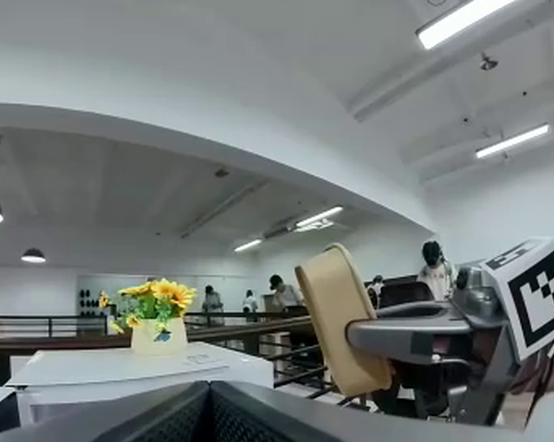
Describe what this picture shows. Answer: It shows a bright white indoor space with yellow flowers in a pale pot on a white surface, a tan and grey piece of equipment beside a black-and-white marker, a dark railing, and a few people in the background.
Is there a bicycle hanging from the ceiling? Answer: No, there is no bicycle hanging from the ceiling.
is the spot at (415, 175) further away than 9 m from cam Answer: no
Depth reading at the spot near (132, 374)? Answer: Approximately 0.28 m.
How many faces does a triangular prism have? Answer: A triangular prism has five faces.
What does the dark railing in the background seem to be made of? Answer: It seems to be made mostly of metal.
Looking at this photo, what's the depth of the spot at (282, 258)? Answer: 6.17 m or so.
